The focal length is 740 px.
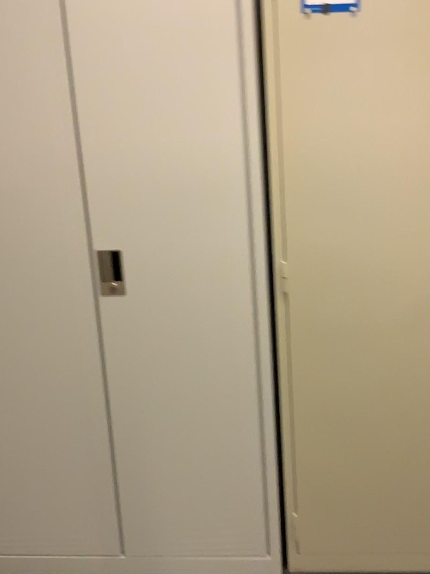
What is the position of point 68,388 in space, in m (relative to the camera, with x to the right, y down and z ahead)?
(-0.44, 0.30, 2.24)

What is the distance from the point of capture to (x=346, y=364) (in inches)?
83.7

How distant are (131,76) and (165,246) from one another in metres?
0.47

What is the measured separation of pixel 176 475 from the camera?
2.26 metres

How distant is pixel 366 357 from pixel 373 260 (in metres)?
0.29

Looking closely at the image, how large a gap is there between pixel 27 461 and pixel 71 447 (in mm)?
155

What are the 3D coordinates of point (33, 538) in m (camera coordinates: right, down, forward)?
(-0.57, 0.79, 2.38)

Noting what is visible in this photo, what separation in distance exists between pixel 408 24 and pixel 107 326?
1167 mm

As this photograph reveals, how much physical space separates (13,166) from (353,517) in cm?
144

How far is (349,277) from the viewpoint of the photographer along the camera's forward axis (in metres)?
2.06

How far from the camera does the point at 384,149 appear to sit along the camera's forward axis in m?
1.96

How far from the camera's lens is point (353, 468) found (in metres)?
2.21

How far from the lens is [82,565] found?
2.37 metres

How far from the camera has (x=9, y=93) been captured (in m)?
2.04

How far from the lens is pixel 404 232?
2.02m

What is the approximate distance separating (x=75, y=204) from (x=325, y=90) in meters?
0.75

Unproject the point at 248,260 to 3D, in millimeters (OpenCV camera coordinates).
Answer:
(95, -74, 2060)

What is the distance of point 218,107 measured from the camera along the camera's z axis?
1969 millimetres
